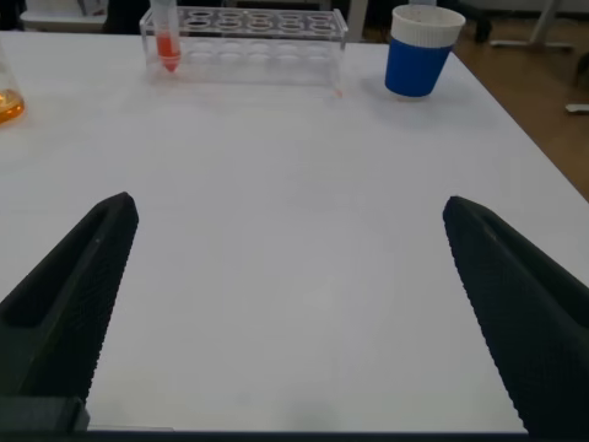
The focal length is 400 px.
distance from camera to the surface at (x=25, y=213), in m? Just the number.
0.309

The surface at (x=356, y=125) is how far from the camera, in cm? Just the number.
45.0

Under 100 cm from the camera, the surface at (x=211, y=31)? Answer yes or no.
yes

